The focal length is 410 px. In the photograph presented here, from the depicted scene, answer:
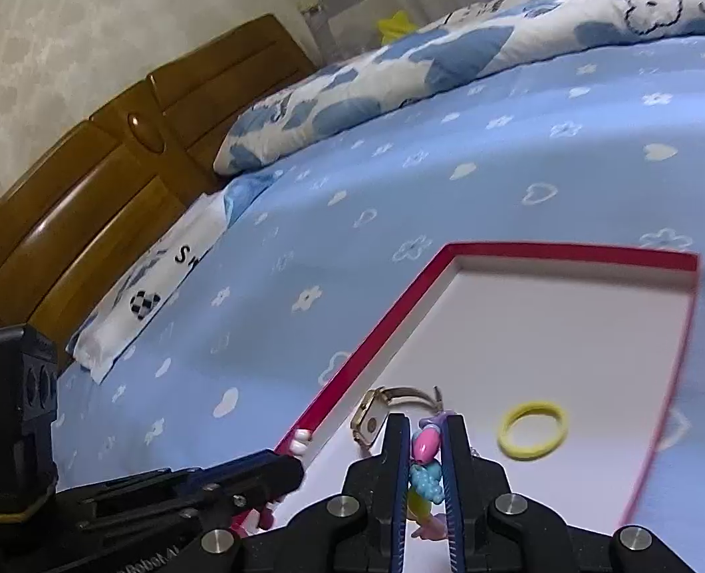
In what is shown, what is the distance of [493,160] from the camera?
18.80 inches

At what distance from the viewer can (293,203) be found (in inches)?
31.74

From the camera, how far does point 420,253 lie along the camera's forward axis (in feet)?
1.335

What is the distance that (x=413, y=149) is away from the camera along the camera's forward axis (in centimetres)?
66.6

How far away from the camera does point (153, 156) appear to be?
124.7 cm

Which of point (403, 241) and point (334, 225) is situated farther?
point (334, 225)

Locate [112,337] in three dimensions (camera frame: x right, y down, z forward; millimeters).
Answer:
(-543, 100, 801)

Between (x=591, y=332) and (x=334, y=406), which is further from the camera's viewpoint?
(x=334, y=406)

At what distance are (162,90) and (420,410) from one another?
1.502 metres

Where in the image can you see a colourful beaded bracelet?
[425, 463]

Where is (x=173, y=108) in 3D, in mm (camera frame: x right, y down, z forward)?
(-672, -647, 1298)

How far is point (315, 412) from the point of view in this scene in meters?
0.280

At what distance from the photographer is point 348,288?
1.444ft

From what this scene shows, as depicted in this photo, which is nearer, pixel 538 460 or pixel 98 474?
pixel 538 460

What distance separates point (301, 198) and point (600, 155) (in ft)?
1.860

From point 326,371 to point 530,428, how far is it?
0.194 m

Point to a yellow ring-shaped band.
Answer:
(530, 430)

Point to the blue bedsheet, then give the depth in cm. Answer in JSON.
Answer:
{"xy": [479, 164], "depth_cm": 49.3}

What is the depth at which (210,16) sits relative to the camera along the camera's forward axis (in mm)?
1447

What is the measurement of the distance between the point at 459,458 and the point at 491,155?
1.585 ft
